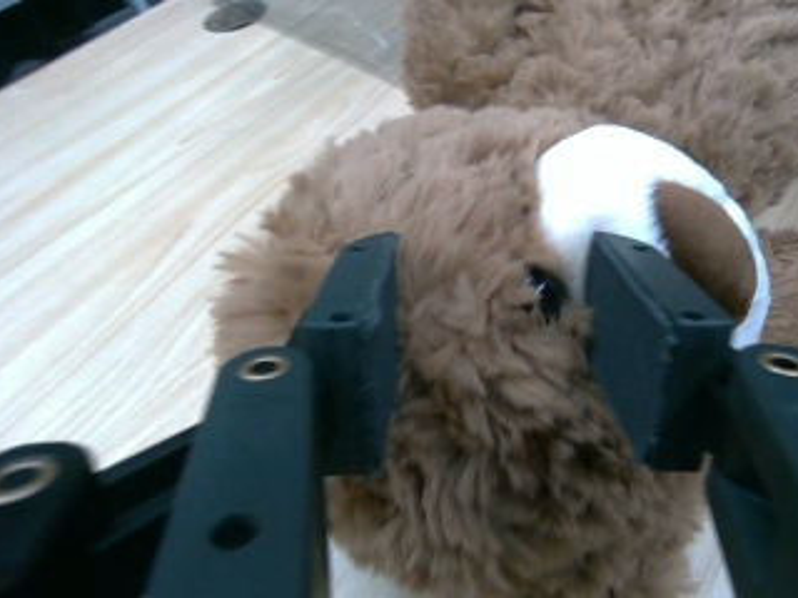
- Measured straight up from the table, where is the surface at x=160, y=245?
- approx. 0 millimeters
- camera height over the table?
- approx. 181 millimeters
